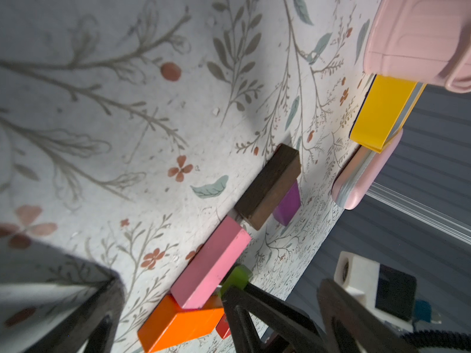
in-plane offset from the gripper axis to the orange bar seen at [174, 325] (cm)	left by 3 / down by 5
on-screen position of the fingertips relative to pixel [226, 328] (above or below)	above
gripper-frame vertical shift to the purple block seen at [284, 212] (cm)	down by 2
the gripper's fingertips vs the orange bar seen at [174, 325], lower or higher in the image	higher
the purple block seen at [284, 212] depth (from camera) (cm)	18
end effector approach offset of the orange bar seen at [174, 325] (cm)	1
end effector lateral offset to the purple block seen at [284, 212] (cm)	right by 6
